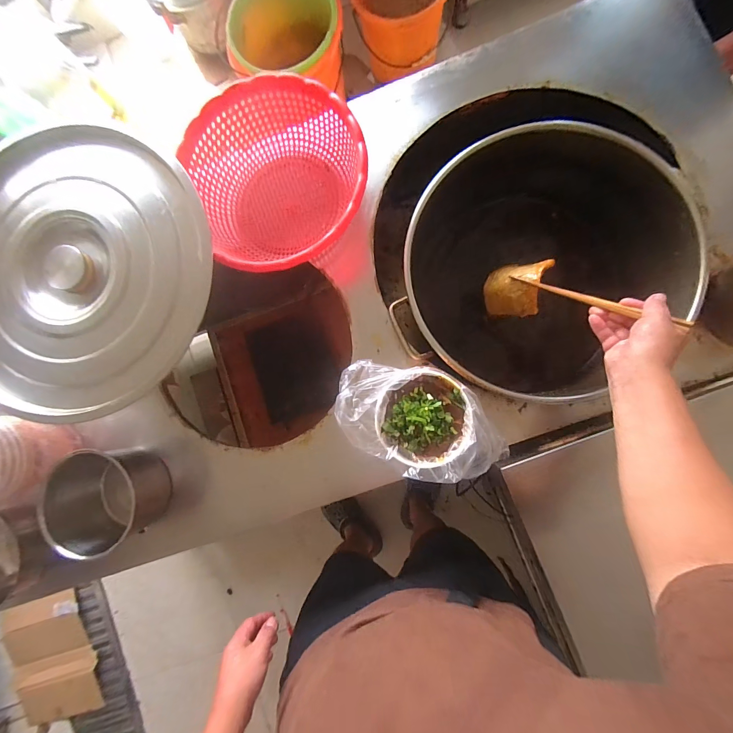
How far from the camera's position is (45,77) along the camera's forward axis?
3.884ft

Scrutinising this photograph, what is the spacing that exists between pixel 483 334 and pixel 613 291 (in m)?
0.238

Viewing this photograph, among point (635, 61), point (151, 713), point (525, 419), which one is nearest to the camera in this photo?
point (525, 419)

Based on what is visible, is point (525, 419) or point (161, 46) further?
point (161, 46)

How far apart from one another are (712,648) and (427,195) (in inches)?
21.84

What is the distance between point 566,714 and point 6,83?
195.2cm

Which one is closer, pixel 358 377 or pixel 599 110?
pixel 358 377

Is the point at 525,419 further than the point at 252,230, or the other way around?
the point at 252,230

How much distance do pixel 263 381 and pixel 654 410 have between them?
0.695m

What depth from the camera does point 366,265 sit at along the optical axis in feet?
1.914

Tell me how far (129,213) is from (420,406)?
473 mm

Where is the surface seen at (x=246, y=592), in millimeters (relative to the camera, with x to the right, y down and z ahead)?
(-458, 861, 1320)

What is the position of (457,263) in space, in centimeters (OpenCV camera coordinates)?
(18.0, -20.4, 68.5)

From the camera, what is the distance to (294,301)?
2.657ft

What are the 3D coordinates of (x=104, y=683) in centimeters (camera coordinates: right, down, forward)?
(-99.9, 120.9, 132.0)

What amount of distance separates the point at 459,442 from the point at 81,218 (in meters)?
0.586

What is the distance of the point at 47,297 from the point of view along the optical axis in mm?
481

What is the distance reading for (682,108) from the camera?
1.895ft

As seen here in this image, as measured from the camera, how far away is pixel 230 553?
131.7cm

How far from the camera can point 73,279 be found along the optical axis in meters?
0.475

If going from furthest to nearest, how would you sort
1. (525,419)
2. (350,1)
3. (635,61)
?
(350,1) → (635,61) → (525,419)

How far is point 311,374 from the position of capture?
2.782 feet

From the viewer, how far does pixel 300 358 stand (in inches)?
32.97
